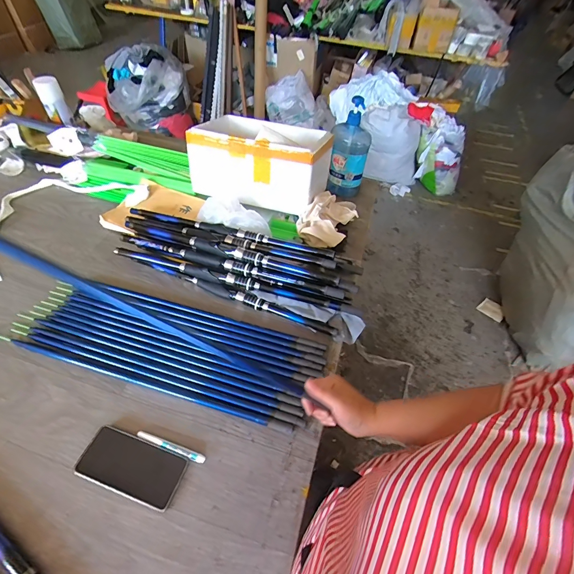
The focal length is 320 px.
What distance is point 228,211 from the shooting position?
76.0cm

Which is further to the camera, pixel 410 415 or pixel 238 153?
pixel 238 153

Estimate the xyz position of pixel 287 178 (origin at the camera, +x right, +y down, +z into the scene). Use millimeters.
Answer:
(0, -263, 784)

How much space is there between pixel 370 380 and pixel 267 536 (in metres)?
1.07

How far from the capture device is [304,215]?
80.2cm

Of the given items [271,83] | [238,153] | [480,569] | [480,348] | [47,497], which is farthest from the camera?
[271,83]

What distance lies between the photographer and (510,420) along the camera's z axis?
0.825 feet

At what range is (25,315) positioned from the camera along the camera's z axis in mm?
676

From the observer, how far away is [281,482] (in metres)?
0.51

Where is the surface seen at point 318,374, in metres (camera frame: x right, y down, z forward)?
(0.059, 0.167, 0.617)

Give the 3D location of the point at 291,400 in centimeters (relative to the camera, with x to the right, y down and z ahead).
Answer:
(0.8, 20.0, 57.4)

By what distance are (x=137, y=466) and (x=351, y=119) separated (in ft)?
3.02

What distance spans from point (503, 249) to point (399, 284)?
35.86 inches

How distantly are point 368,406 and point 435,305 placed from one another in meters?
1.50

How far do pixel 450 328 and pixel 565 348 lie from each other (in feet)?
1.50

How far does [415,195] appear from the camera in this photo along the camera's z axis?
102.73 inches

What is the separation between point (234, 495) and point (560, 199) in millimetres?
1870

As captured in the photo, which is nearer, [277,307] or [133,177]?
[277,307]

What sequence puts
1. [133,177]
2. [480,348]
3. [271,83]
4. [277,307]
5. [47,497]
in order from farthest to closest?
1. [271,83]
2. [480,348]
3. [133,177]
4. [277,307]
5. [47,497]

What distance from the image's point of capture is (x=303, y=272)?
2.173 feet

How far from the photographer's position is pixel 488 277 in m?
1.97

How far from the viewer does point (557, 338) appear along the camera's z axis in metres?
1.40

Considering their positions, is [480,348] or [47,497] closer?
[47,497]
